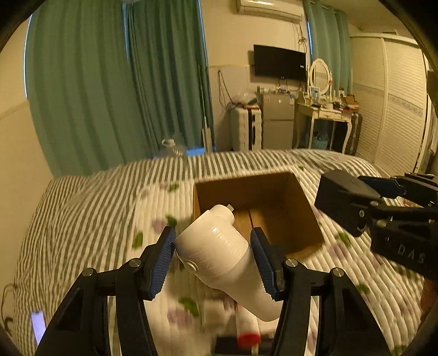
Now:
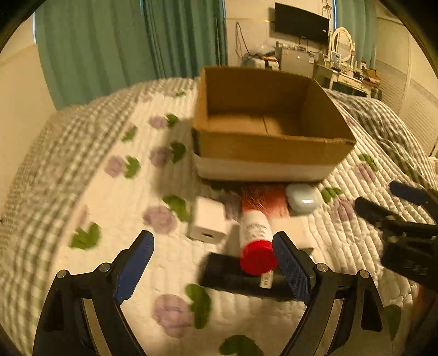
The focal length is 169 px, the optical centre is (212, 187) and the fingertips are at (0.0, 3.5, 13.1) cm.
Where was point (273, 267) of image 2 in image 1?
[257, 343]
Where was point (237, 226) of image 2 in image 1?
[233, 316]
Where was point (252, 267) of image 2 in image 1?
[245, 346]
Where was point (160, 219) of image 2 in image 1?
[180, 317]
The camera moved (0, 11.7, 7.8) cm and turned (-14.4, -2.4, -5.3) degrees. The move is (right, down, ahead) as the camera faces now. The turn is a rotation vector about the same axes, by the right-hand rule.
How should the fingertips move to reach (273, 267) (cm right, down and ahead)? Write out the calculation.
In image 1: (257, 343)
Lens distortion: too large to triangulate
Depth by eye ≈ 13.9 cm
Right of the camera ≈ 5.7 cm
Down from the camera ≈ 7.6 cm
Offset = (right, down, depth) − fingertips = (5.7, 7.6, 13.9) − (0.0, 3.5, 13.1) = (5.7, 4.1, 0.8) cm
Between the fingers? no
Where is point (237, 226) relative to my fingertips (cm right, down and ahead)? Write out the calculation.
In image 1: (233, 316)
Lens distortion: too large to triangulate
Depth by eye ≈ 21.1 cm
Right of the camera = (x − centre x) × depth / focal length = (237 − 212) × 21.1 / 169 = 3.1 cm
Down from the camera = (y − centre y) × depth / focal length = (226 − 187) × 21.1 / 169 = 4.9 cm
Offset = (right, down, depth) − fingertips = (3.1, 4.9, 21.1) − (0.0, 3.5, 13.1) = (3.1, 1.4, 8.0) cm
Between the fingers? no
